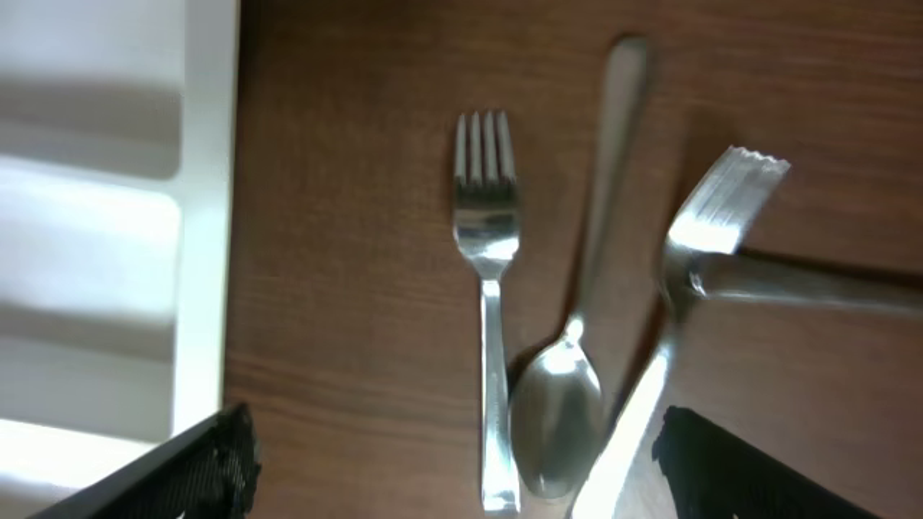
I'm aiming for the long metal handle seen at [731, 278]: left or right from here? Should be right.
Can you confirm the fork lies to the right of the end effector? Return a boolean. True
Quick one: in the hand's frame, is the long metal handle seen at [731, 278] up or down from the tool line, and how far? Move 2.1 centimetres down.
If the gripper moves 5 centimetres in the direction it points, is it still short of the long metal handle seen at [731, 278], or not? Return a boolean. True
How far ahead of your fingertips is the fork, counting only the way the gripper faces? 12.1 centimetres from the fingertips.
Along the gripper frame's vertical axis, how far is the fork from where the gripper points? That's 0.5 centimetres up, gripper frame.
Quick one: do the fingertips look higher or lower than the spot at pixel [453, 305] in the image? In the image, the fingertips appear lower than the spot at pixel [453, 305].
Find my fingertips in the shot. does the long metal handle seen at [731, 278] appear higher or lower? In the shot, the long metal handle seen at [731, 278] appears higher than the fingertips.
